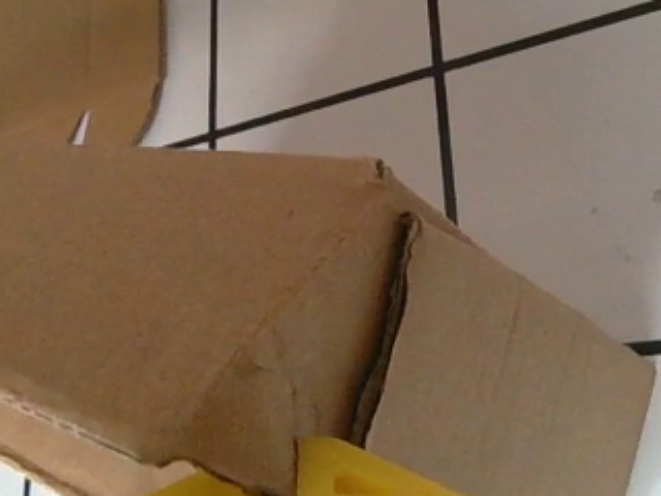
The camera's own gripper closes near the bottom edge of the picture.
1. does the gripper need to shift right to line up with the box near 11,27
Nope
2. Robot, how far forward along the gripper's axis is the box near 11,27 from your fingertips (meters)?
0.361 m
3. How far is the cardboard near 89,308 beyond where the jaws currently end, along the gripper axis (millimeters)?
11 mm
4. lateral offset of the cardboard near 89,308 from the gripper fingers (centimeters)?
2.3 cm to the left
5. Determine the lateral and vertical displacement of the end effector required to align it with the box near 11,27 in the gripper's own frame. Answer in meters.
0.144 m to the left and 0.043 m down
